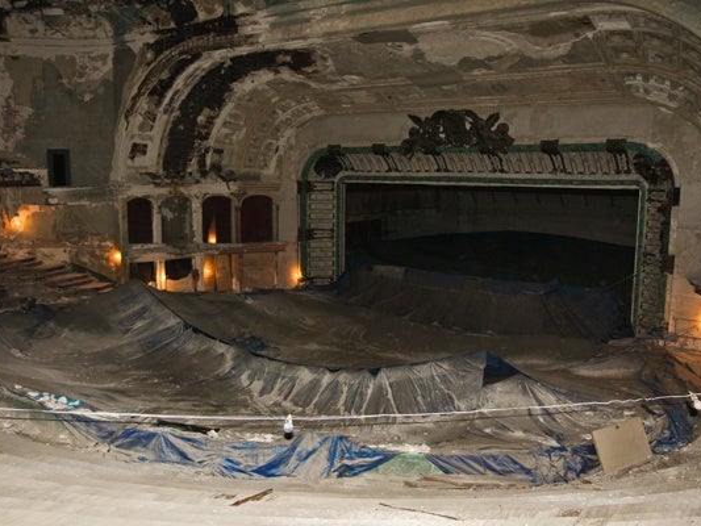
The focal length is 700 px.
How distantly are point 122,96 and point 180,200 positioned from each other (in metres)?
3.28

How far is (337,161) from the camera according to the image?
64.5ft

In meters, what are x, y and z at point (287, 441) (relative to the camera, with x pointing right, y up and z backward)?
(-0.73, -2.06, -8.06)

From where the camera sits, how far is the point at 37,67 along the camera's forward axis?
16.5m

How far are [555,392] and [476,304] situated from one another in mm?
7317

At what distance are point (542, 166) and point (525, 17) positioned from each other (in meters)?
5.63

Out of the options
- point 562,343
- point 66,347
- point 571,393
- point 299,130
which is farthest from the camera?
point 299,130

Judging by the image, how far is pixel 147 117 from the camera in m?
17.0

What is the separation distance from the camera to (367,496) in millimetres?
6670

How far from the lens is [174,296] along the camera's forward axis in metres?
12.9

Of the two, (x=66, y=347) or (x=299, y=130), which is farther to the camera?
(x=299, y=130)

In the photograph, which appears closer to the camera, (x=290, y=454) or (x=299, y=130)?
(x=290, y=454)

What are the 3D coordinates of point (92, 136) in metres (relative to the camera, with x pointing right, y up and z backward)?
(-6.34, 3.12, -17.09)

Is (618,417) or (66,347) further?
(66,347)

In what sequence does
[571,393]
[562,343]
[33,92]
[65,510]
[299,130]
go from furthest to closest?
[299,130]
[33,92]
[562,343]
[571,393]
[65,510]

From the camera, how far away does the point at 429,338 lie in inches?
537

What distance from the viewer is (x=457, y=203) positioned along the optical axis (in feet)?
91.4

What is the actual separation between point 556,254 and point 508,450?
53.1 feet

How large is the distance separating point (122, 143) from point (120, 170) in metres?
0.66

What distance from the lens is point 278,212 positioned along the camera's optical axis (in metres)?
20.5

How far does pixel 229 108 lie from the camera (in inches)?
703

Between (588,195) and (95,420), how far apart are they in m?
20.5

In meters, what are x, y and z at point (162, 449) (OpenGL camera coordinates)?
(-2.09, -2.07, -7.72)
